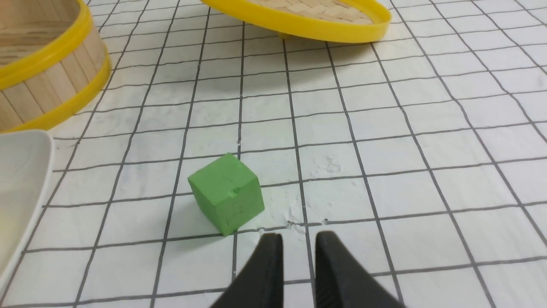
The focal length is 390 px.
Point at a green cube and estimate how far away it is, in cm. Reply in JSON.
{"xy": [224, 185], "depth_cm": 25.0}
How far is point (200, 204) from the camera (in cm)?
27.2
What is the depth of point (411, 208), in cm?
27.0
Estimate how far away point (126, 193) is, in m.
0.303
